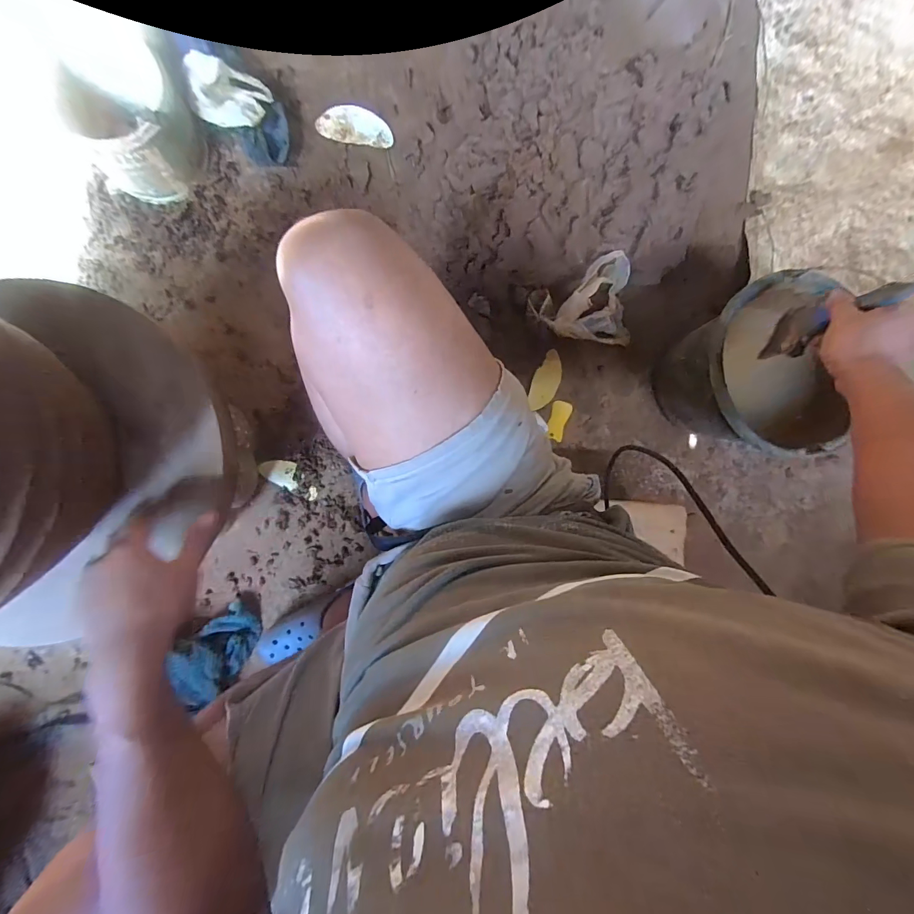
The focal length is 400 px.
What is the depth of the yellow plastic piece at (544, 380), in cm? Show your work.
Edges: (557, 353), (533, 411)
Real size ≈ 12.2 cm
Size in pixels = √((557 − 533)² + (411 − 353)²) = 63 px
Depth = focal length × real size / size in pixels = 400 × 12.2 / 63 = 77.5 cm
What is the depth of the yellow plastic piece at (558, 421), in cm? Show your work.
Edges: (566, 401), (551, 439)
Real size ≈ 8.0 cm
Size in pixels = √((566 − 551)² + (439 − 401)²) = 41 px
Depth = focal length × real size / size in pixels = 400 × 8.0 / 41 = 78.0 cm
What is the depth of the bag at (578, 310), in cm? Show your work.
Edges: (527, 305), (622, 306)
Real size ≈ 17.7 cm
Size in pixels = √((622 − 527)² + (306 − 305)²) = 95 px
Depth = focal length × real size / size in pixels = 400 × 17.7 / 95 = 74.5 cm
